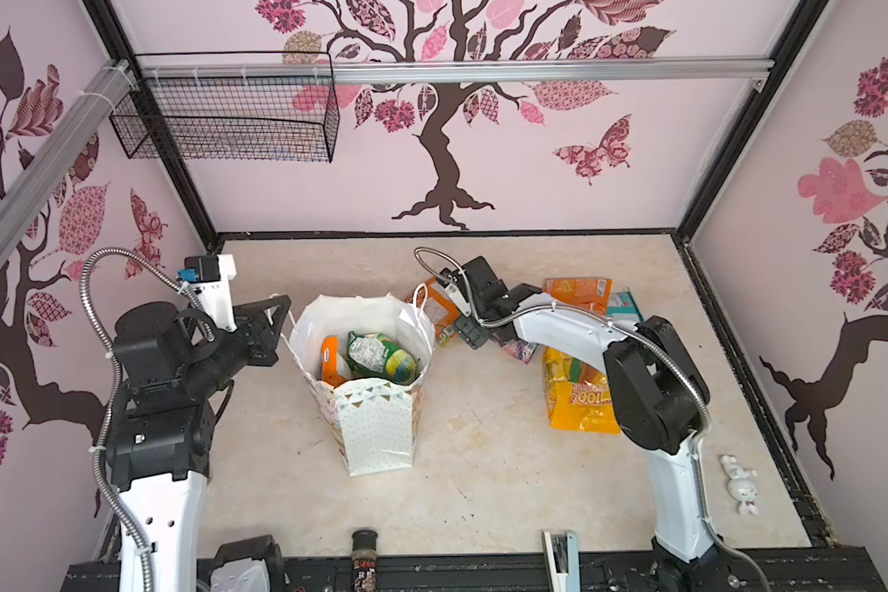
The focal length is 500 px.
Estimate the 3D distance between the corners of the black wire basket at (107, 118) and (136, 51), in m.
0.167
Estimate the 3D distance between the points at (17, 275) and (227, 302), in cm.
34.7
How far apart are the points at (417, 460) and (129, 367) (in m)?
0.538
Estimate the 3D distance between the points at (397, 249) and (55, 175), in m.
0.680
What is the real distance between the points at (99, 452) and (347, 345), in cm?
44.8
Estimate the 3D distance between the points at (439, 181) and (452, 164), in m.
0.056
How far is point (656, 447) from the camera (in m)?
0.558
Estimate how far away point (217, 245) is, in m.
1.227
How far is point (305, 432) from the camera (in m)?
0.914
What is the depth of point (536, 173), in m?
1.171
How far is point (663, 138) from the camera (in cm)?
111.2
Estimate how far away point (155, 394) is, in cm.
49.0
